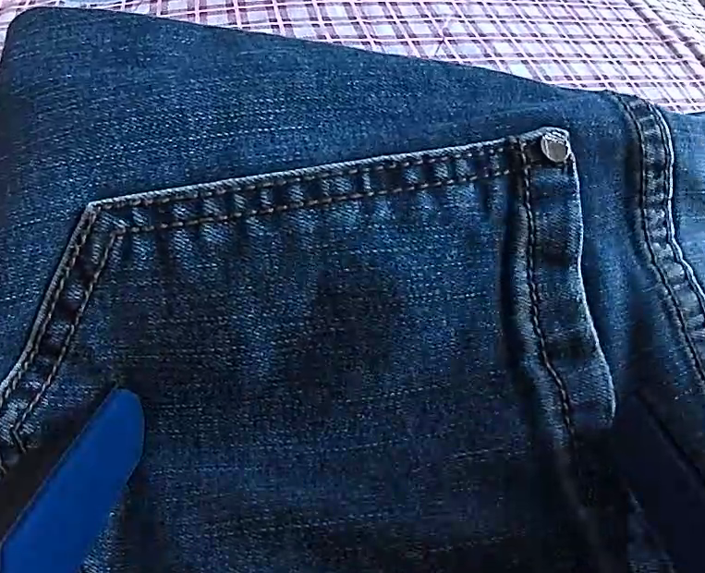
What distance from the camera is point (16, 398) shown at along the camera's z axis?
93 mm

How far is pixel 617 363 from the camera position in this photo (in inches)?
4.42

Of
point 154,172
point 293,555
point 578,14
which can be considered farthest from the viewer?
point 578,14

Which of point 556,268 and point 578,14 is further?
point 578,14

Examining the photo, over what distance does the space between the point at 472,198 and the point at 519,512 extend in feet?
0.212

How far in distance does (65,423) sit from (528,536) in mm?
87

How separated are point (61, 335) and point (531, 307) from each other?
3.68 inches

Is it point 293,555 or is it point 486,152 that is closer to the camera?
point 293,555

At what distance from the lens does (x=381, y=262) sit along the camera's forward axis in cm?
11.2

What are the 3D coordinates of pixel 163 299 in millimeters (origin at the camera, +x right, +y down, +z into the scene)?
(-36, 3, 104)

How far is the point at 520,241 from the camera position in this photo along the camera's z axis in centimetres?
11.7

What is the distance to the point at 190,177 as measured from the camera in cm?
11.1

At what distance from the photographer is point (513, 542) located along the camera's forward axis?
94 millimetres

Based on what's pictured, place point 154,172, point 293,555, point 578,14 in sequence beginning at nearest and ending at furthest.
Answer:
point 293,555, point 154,172, point 578,14

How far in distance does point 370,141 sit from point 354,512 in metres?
0.075

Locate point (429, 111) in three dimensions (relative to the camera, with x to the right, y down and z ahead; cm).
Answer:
(1.7, -4.0, 12.4)

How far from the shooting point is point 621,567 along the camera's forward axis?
3.61 inches

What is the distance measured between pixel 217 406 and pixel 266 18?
0.162m

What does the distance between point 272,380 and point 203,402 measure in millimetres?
13

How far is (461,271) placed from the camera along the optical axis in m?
0.114

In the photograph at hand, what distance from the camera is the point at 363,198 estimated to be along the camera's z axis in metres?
0.114

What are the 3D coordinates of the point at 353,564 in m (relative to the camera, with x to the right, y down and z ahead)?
(0.000, 0.048, 0.090)
